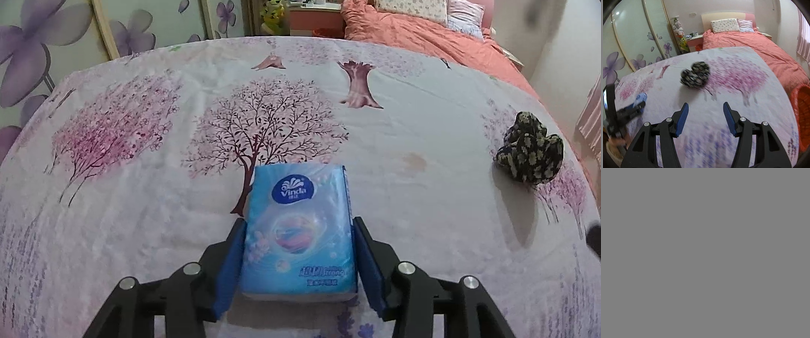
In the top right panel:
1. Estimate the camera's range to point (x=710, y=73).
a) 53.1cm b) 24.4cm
b
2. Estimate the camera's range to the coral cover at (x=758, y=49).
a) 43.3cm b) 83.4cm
b
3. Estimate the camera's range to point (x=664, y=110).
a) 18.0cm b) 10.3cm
a
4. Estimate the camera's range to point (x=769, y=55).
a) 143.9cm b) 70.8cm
b
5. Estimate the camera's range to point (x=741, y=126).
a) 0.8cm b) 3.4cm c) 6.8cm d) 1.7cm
c
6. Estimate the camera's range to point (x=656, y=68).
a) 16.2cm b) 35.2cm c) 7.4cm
b
